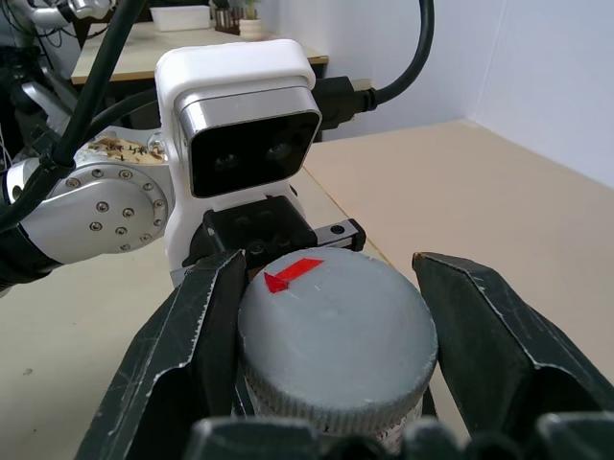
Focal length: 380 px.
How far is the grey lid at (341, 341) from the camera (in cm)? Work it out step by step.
Actual size ≈ 4.4 cm
Endpoints: (240, 308), (431, 372)
Size in pixels = sqrt((431 - 240)^2 + (372 - 308)^2) = 201 px
Distance from the camera = focal length * actual size / size in pixels = 380 * 4.4 / 201 = 8.3 cm
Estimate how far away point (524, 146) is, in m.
0.67
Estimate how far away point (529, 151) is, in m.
0.68
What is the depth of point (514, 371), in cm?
6.2
